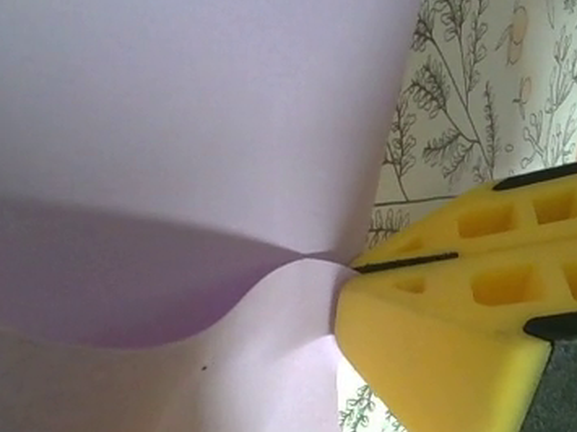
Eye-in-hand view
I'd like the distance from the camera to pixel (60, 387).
roughly 7.2 centimetres
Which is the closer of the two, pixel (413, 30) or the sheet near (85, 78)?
the sheet near (85, 78)
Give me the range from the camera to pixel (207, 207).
roughly 8.6 centimetres
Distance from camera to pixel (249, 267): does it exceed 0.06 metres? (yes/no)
yes
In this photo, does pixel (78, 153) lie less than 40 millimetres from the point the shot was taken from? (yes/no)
no
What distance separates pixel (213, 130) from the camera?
roughly 8.5 centimetres
